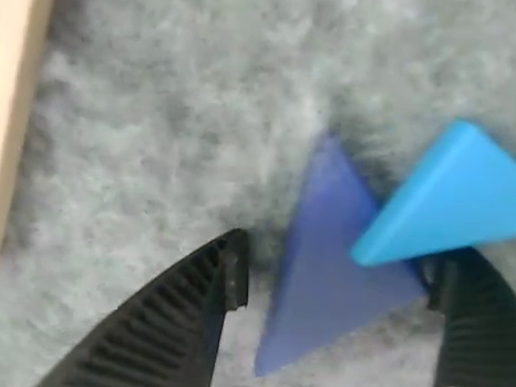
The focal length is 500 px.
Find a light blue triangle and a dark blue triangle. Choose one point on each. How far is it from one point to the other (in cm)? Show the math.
Light blue triangle: at (460, 194), depth ~ 9.6 cm
Dark blue triangle: at (311, 299), depth ~ 11.4 cm
Offset in the image plane ~ 3.7 cm
Depth offset = 11.4 - 9.6 = 1.8 cm
Distance = sqrt(offset in the image plane**2 + depth offset**2) = sqrt(3.7**2 + 1.8**2) = 4.1 cm
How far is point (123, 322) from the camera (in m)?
0.091
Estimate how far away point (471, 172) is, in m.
0.094
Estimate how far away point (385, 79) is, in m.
0.096
